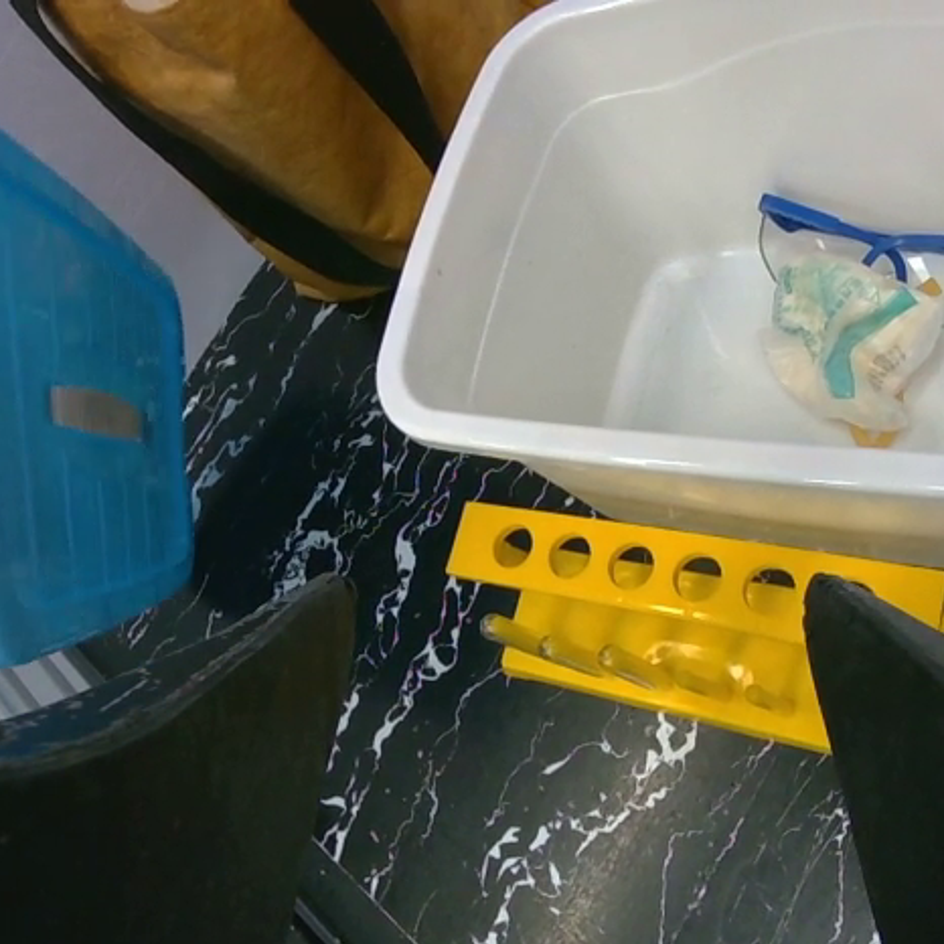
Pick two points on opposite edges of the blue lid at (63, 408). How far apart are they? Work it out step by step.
Physical size ≈ 22.0 cm
Endpoints: (63, 183), (63, 645)
Size in pixels = 645 - 183 = 462 px
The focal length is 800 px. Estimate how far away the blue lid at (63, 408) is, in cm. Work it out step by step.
Depth = focal length · physical size / size in pixels = 800 · 22.0 / 462 = 38.1 cm
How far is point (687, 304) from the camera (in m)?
0.499
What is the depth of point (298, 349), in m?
0.644
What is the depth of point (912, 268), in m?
0.437
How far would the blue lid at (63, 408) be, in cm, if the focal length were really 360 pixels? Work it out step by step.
Depth = focal length · physical size / size in pixels = 360 · 22.0 / 462 = 17.1 cm
